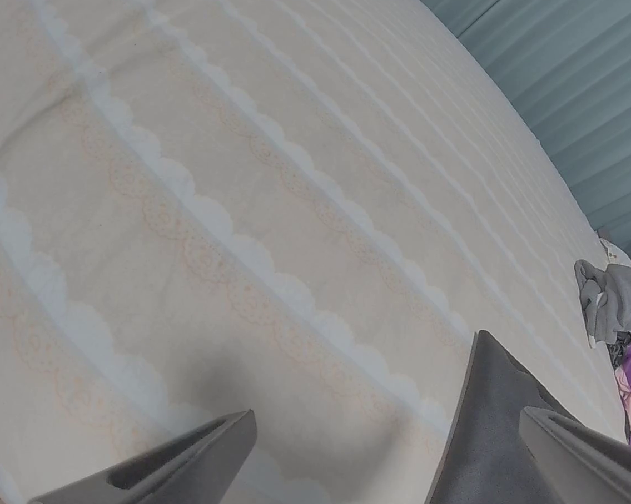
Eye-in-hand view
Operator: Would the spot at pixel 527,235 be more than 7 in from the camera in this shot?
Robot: Yes.
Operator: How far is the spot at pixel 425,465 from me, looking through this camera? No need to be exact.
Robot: It's roughly 0.13 m from the lens.
